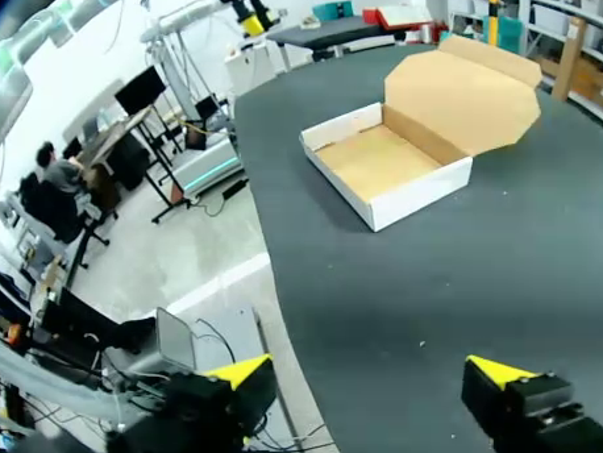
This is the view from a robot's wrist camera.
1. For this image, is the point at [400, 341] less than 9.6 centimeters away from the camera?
No
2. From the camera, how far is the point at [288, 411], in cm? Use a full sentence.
The distance from the camera to the point at [288, 411] comes out to 81.7 centimeters.
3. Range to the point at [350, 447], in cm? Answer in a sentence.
Along the camera's viewing axis, the point at [350, 447] is 16.7 centimeters out.
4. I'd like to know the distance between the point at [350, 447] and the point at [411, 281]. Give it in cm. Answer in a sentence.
The segment joining the point at [350, 447] and the point at [411, 281] has a length of 16.3 centimeters.
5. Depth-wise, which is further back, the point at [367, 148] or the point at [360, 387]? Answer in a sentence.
Of the point at [367, 148] and the point at [360, 387], the more distant from the viewpoint is the point at [367, 148].
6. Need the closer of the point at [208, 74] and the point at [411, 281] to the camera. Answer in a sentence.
The nearer to the camera, of the point at [208, 74] and the point at [411, 281], is the point at [411, 281].
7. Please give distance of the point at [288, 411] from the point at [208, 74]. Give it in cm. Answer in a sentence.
The 3D distance between the point at [288, 411] and the point at [208, 74] comes to 317.3 centimeters.
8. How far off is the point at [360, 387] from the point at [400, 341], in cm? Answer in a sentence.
The distance of the point at [400, 341] from the point at [360, 387] is about 5.4 centimeters.
